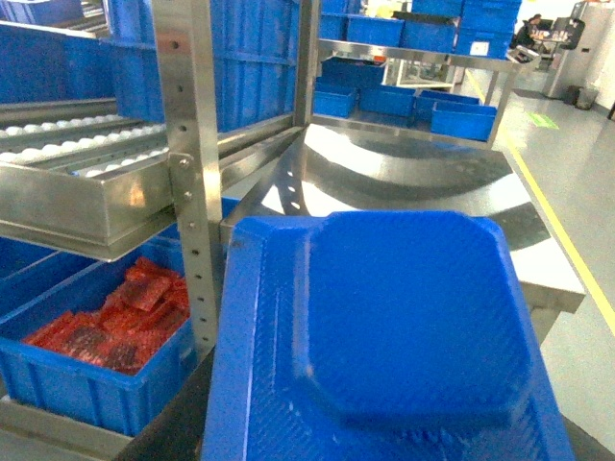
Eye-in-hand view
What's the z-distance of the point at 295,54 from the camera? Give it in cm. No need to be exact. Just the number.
109
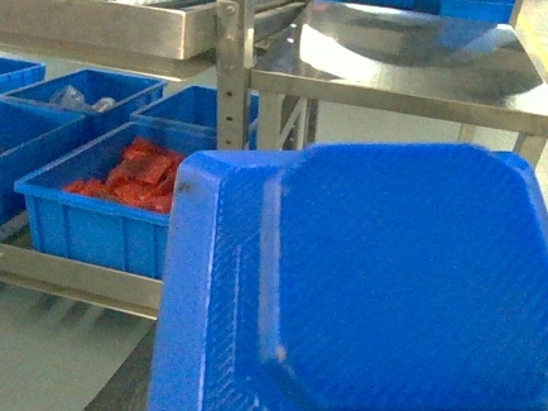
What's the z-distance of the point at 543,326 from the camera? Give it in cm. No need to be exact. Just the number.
6
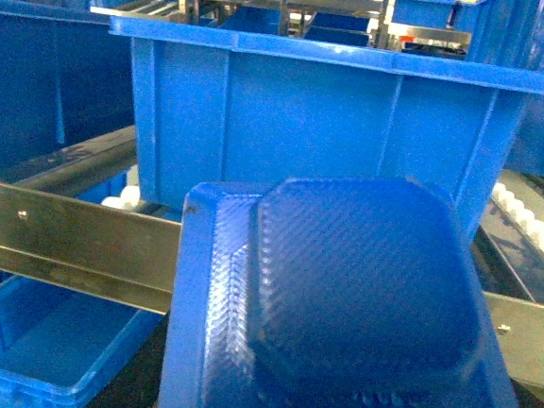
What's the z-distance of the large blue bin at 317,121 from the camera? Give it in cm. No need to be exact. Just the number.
31
